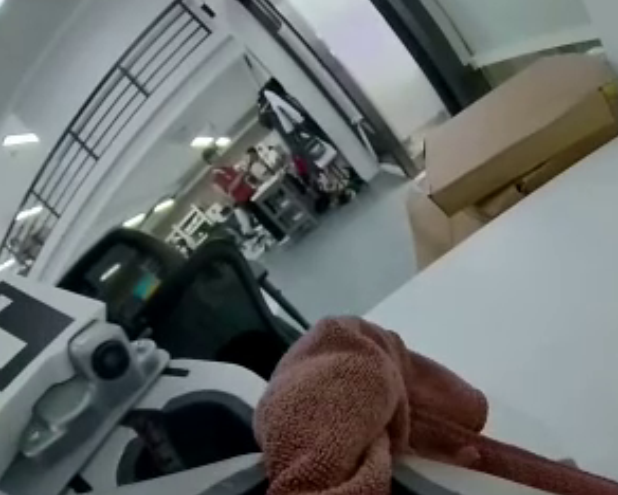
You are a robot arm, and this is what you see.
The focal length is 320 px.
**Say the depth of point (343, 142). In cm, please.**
345.4

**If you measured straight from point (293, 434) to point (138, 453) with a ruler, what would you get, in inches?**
3.3

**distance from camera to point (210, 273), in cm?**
61.8

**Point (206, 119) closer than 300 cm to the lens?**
no

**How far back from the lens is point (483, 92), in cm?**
110.9

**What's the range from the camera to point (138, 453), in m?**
0.112

